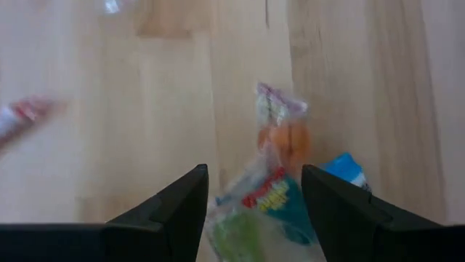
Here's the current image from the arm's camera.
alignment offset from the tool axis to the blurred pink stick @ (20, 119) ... left by 13.9 centimeters; up by 1.5 centimeters
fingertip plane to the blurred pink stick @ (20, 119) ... 3.8 centimeters
